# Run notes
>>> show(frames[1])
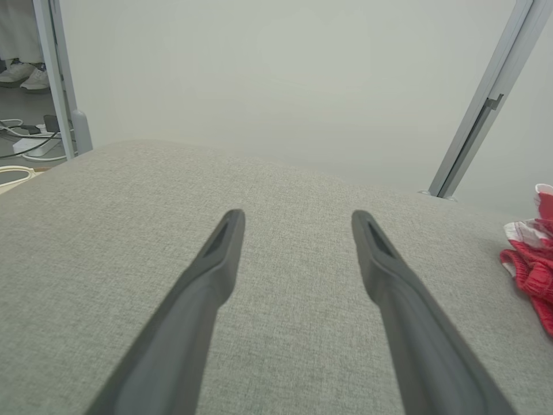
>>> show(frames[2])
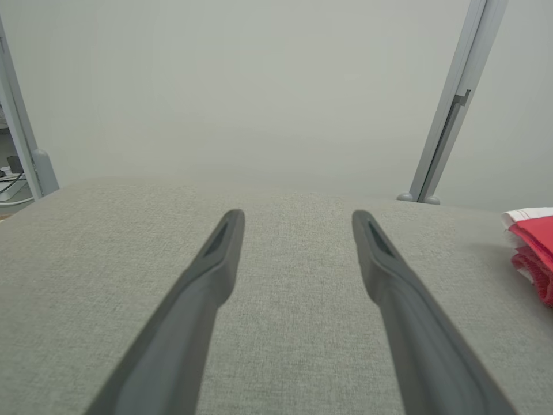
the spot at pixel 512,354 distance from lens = 19 cm
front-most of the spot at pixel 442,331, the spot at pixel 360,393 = the spot at pixel 442,331
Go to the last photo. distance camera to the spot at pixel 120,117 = 71 cm
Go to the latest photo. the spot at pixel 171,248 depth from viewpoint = 28 cm
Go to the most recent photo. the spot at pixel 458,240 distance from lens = 31 cm
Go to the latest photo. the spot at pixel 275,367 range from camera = 19 cm
